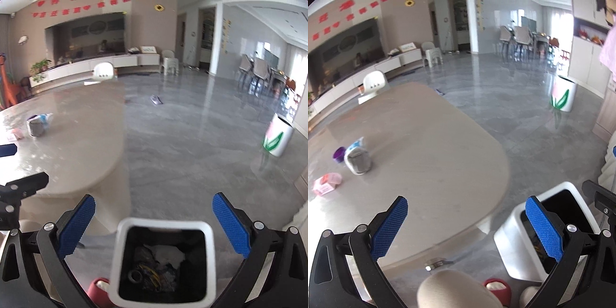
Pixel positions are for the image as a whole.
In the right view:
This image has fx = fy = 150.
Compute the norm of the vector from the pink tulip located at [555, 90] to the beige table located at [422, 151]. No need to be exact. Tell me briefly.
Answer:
approx 1289 mm
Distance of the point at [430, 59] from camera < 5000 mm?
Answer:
Yes
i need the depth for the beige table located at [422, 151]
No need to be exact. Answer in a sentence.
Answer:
The beige table located at [422, 151] sits about 270 mm away.
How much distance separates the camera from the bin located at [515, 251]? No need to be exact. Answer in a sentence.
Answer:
It's about 303 mm away.
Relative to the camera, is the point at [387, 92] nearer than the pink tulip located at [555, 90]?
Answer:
Yes
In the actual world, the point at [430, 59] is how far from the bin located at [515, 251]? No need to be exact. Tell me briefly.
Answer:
approx 2996 mm
